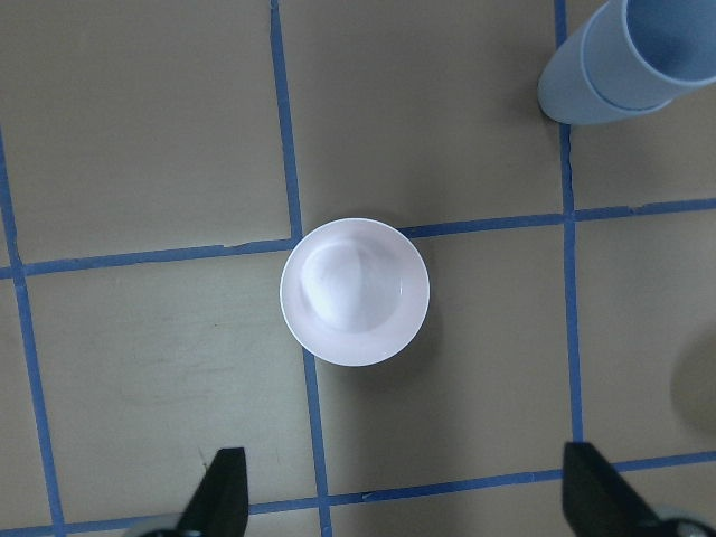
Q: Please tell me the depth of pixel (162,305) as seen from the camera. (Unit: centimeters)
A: 45.2 cm
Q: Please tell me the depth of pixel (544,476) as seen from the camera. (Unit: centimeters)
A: 48.4 cm
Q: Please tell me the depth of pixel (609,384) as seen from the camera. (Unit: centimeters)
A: 47.7 cm
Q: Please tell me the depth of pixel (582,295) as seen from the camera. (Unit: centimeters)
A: 46.7 cm
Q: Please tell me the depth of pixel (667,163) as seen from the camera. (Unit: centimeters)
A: 45.6 cm
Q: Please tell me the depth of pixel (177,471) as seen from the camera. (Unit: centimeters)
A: 46.9 cm
